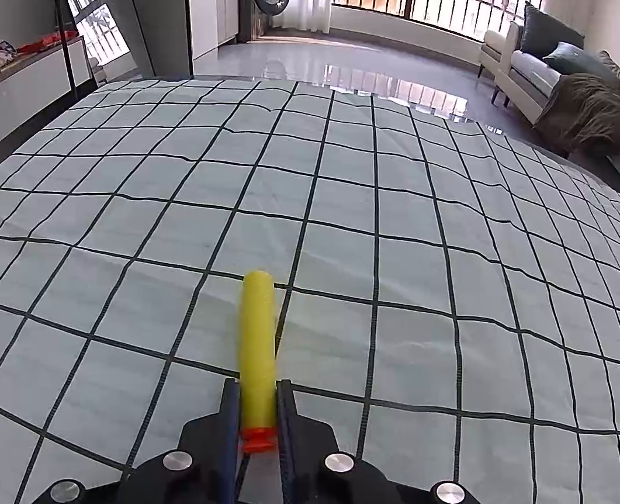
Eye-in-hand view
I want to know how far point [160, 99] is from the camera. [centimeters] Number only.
30.1
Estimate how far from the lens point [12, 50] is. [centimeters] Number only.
79.3
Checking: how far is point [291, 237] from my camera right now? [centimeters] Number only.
18.1
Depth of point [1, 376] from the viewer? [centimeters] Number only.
10.4
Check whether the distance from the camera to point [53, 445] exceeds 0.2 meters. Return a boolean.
False
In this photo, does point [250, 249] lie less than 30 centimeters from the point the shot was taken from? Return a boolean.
True
